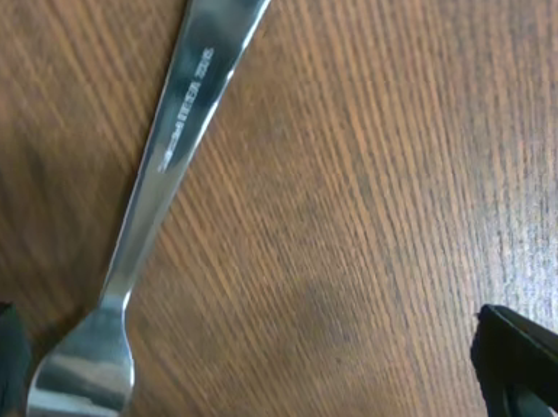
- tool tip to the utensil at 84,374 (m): 0.061
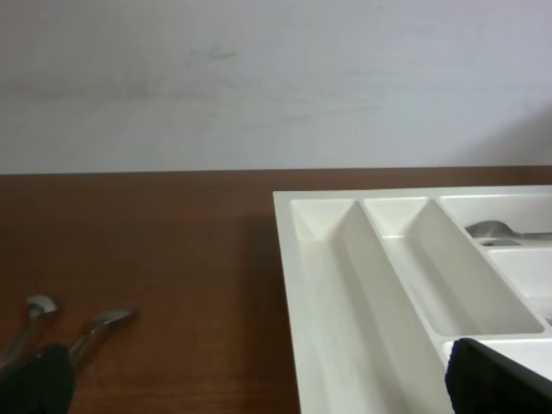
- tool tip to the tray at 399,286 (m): 0.241
